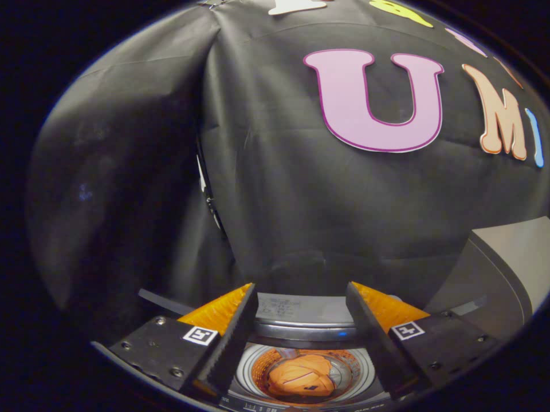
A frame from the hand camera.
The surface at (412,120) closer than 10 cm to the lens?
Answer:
No.
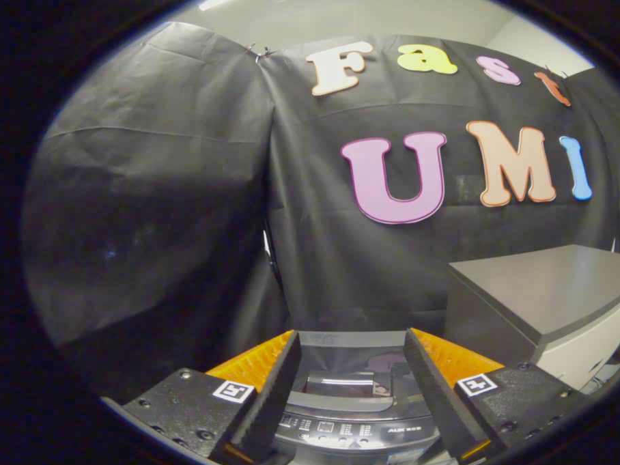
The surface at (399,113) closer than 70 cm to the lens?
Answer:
Yes.
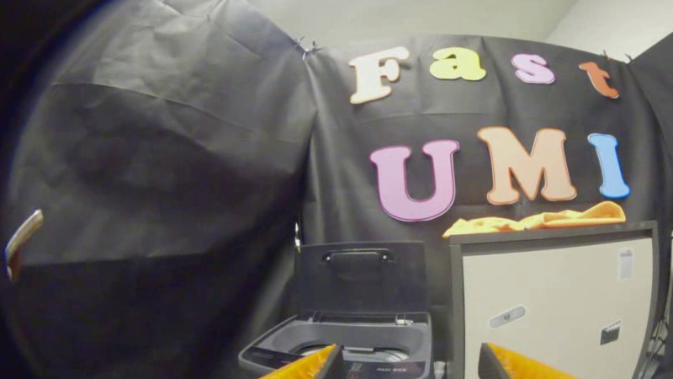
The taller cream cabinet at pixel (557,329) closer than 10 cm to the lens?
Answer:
No.
